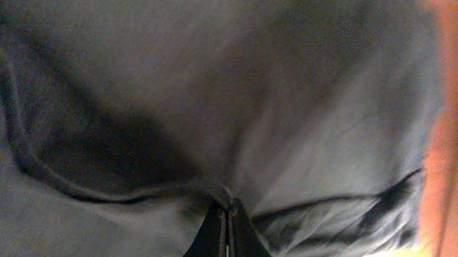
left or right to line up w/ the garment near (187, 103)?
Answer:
Left
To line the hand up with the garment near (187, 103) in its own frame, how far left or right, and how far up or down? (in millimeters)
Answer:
Left by 27 mm, up by 20 mm
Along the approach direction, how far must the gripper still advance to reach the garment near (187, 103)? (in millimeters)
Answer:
About 73 mm
